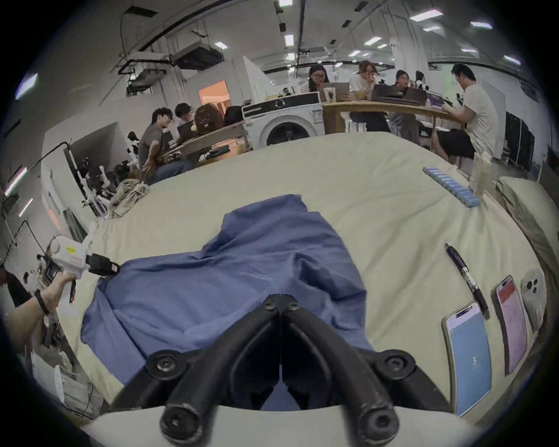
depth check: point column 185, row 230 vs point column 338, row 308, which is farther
point column 185, row 230
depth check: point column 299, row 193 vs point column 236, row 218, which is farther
point column 299, row 193
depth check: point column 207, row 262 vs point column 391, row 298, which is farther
point column 207, row 262
